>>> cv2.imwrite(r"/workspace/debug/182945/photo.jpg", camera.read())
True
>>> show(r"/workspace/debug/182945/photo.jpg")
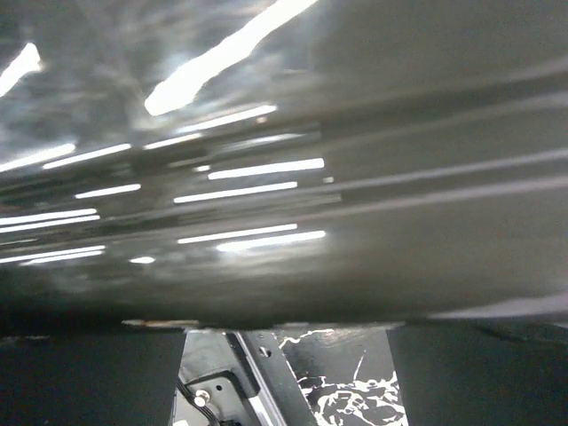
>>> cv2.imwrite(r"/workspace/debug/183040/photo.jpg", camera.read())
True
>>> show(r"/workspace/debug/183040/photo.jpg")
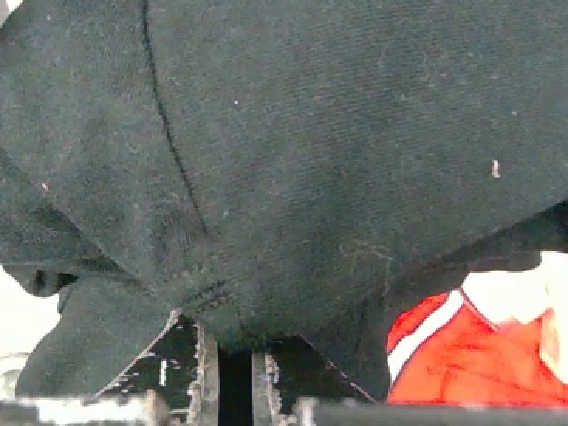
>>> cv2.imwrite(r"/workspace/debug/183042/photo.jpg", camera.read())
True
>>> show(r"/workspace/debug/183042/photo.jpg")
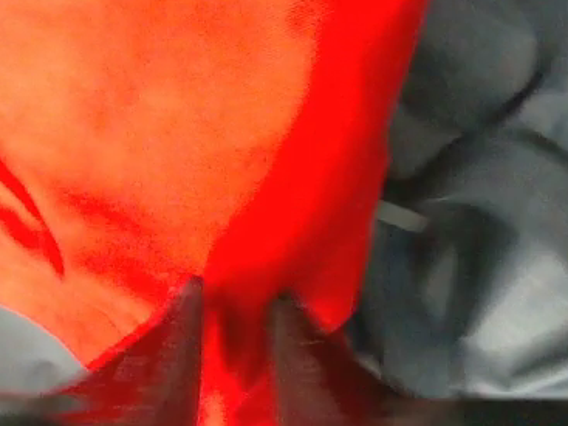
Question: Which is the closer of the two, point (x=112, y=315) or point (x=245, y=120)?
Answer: Point (x=245, y=120).

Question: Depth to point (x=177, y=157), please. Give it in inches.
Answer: Approximately 7 inches.

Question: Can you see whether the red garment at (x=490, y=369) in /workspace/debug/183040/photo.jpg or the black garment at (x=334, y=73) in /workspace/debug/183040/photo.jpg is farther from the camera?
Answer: The red garment.

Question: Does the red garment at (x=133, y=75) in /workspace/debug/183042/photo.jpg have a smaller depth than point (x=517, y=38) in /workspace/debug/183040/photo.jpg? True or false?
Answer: False.

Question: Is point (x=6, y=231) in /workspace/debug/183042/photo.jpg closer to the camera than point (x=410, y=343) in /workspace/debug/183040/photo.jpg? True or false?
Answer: True.

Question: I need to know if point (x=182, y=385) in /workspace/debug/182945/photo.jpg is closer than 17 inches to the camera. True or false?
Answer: True.

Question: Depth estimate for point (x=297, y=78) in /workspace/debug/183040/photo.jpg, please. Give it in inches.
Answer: Approximately 4 inches.

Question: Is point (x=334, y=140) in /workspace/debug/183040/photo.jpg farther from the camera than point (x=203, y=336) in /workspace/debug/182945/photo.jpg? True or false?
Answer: False.

